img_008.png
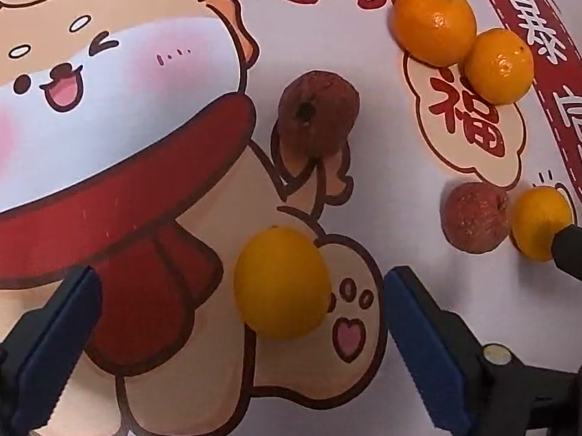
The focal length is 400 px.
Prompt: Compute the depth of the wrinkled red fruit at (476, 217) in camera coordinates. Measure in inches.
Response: 5.3 inches

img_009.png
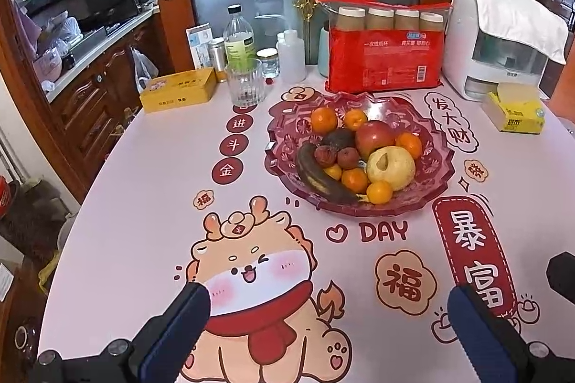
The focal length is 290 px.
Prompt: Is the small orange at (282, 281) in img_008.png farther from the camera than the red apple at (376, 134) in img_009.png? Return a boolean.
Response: false

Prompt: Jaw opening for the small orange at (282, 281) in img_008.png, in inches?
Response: 1.2 inches

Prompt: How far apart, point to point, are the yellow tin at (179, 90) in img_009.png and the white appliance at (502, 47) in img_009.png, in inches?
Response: 29.6 inches

